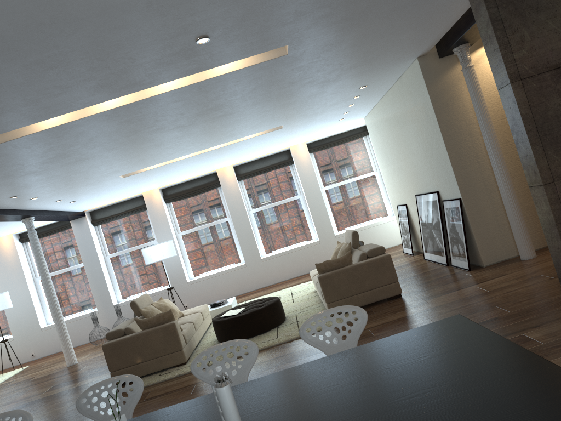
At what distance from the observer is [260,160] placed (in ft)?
39.0

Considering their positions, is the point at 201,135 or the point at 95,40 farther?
the point at 201,135

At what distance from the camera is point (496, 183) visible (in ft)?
21.7

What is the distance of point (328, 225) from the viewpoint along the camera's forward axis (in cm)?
1158

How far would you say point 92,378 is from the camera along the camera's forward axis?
738 cm

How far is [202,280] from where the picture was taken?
11542 millimetres

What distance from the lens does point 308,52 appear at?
196 inches

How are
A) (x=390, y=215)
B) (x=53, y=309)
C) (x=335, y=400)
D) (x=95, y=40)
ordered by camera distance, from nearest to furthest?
(x=335, y=400) < (x=95, y=40) < (x=53, y=309) < (x=390, y=215)

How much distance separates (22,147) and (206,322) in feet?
14.2

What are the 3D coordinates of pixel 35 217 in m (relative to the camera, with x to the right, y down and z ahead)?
(-4.72, 0.13, 9.36)

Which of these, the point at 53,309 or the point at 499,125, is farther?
the point at 53,309

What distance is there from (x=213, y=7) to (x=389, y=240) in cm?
904

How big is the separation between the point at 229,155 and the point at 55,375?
5193mm

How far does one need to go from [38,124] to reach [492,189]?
5.60m

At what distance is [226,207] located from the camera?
11942 mm

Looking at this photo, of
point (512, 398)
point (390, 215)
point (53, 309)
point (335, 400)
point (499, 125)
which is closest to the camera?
point (512, 398)

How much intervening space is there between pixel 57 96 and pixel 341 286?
13.2 feet

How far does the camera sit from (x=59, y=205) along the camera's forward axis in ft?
31.1

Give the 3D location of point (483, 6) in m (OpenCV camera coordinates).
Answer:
(1.93, -1.94, 4.62)

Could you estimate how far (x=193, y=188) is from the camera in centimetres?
1180

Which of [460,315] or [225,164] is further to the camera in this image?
[225,164]

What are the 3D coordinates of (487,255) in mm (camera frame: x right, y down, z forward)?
(2808, 606, 6597)

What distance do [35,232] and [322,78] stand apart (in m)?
6.37
